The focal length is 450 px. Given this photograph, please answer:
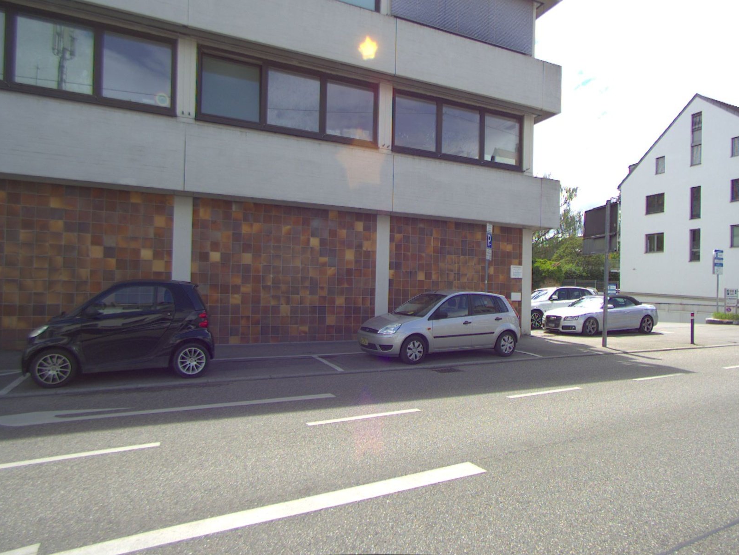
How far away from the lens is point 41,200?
993 cm

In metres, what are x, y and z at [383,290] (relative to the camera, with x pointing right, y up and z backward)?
(0.39, -0.34, -13.02)

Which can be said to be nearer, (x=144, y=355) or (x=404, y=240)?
(x=144, y=355)

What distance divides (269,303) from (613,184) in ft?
132

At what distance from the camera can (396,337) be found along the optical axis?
29.9 feet

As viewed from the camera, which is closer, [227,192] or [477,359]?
[477,359]

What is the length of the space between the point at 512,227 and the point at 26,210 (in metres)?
12.9

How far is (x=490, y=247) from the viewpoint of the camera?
14483 millimetres

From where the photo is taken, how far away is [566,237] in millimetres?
61340

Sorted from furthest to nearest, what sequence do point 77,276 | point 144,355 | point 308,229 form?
point 308,229 → point 77,276 → point 144,355

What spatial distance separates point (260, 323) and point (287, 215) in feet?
9.02

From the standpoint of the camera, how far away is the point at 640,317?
16400 mm

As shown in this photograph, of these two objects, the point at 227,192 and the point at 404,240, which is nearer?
the point at 227,192

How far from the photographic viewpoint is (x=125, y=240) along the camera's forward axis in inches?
415

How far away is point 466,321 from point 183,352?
224 inches

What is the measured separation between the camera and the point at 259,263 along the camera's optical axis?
11.7 metres

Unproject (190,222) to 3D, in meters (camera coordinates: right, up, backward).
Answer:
(-4.30, 1.26, -11.07)

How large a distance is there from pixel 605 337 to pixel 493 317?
523cm

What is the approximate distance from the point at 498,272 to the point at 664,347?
5.00 metres

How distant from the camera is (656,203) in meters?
38.2

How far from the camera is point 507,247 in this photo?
14790 mm

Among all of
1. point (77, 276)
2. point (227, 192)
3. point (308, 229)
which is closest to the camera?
point (77, 276)

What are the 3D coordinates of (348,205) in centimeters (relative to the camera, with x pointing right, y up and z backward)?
(-57, 192, -1261)
